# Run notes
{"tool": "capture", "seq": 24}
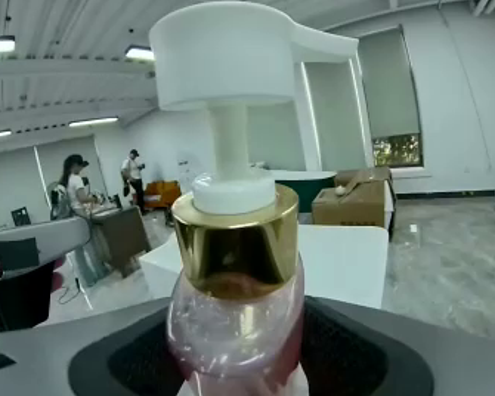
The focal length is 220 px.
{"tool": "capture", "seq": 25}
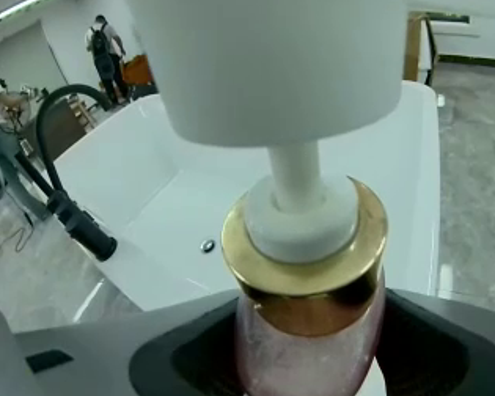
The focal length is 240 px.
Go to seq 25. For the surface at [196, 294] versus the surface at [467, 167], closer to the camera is the surface at [196, 294].
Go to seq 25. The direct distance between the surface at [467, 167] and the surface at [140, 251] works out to 1.31 meters.
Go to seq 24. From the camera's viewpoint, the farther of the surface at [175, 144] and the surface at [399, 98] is the surface at [175, 144].
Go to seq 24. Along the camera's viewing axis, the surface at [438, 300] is 1.10 meters out.
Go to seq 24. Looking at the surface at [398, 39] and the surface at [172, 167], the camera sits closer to the surface at [398, 39].
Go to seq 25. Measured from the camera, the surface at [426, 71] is 0.98 meters away.
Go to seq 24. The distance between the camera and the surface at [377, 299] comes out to 0.67 meters.
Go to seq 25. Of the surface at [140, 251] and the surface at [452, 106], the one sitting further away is the surface at [452, 106].
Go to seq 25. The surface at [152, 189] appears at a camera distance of 1.28 meters.
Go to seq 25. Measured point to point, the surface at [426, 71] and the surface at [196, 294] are 1.53 meters apart.
